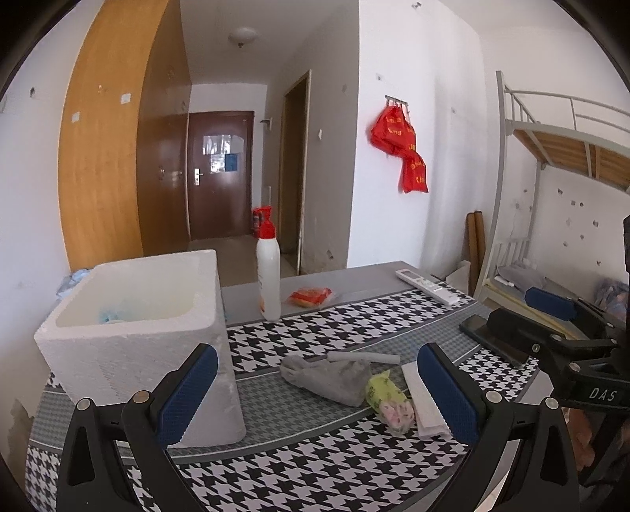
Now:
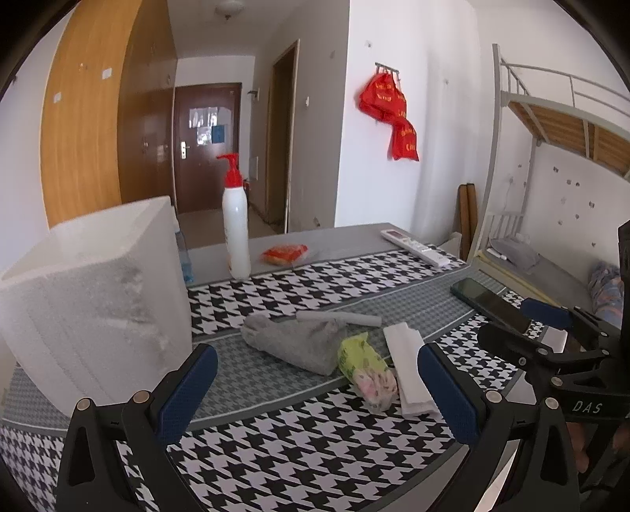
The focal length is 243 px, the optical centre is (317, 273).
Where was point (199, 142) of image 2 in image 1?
[212, 169]
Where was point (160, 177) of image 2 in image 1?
[174, 203]
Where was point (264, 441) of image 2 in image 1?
[307, 461]
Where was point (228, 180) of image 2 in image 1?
[261, 231]
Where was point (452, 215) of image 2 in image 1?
[461, 243]
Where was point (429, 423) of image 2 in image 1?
[440, 442]
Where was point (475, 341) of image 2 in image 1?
[480, 373]
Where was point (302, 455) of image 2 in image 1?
[339, 471]
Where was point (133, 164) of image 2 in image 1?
[150, 190]
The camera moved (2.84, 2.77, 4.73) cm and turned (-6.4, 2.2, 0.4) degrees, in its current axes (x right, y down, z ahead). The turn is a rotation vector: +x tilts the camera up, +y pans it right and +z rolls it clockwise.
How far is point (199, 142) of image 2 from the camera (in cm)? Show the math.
Match in image 1: (212, 169)
Lens distortion: too large to triangulate
Depth ≈ 289.9 cm
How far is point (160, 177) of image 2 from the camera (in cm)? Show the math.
Match in image 1: (174, 203)
Lens distortion: too large to triangulate
Depth ≈ 202.2 cm
